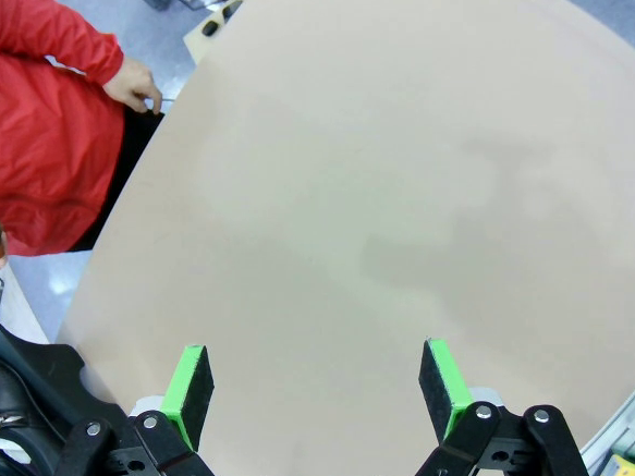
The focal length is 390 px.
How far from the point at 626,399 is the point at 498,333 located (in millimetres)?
160

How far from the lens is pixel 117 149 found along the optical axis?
64.2 cm

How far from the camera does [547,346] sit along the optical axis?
1.006 feet

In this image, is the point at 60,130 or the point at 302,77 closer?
the point at 302,77

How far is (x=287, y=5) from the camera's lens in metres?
0.399

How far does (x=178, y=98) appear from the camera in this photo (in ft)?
1.464

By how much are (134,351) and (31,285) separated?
2.156m

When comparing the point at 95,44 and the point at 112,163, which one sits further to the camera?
the point at 112,163

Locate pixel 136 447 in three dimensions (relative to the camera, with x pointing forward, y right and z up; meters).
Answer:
(0.084, -0.046, -0.053)

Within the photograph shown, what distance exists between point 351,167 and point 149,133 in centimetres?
55.4

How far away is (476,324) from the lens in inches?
13.01

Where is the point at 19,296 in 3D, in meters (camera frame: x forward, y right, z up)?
(2.043, -1.939, -0.383)

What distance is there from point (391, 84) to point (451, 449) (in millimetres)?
346

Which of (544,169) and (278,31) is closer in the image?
(544,169)

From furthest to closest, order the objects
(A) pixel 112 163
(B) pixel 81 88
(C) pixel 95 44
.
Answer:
(A) pixel 112 163 → (B) pixel 81 88 → (C) pixel 95 44

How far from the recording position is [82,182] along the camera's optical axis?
0.605m

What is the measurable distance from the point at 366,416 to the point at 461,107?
30.9 centimetres

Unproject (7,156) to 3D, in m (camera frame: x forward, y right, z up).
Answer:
(0.468, -0.478, 0.127)

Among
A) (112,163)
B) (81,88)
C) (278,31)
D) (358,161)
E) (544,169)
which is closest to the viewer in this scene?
(544,169)

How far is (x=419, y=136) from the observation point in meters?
0.350

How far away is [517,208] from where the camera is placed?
0.319 meters

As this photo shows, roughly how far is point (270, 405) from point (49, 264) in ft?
6.912

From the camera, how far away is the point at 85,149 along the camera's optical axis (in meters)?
0.576
